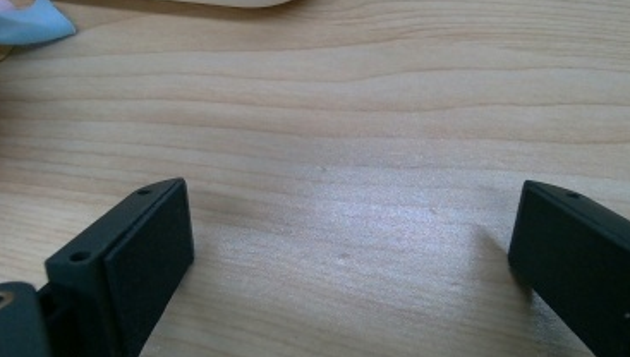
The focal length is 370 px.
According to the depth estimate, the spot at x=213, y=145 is 115mm from the camera.
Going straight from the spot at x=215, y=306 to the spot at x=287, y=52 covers 88mm.
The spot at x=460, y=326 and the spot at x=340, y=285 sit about 30mm from each other.
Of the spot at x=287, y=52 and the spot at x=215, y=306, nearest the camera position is the spot at x=215, y=306.
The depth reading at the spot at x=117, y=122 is 119mm.
